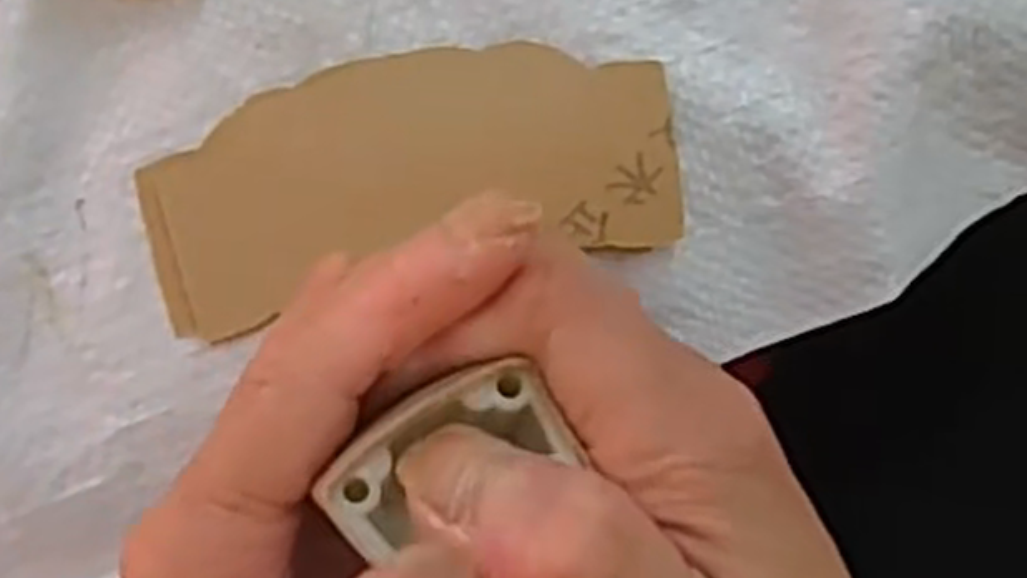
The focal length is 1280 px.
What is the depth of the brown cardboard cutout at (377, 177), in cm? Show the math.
Edge pixels: (146, 237), (675, 123)
Real span ≈ 12.0 cm
Apparent span = √((675 − 146)² + (237 − 123)²) = 541 px
Depth = focal length × real span / apparent span = 1280 × 12.0 / 541 = 28.4 cm
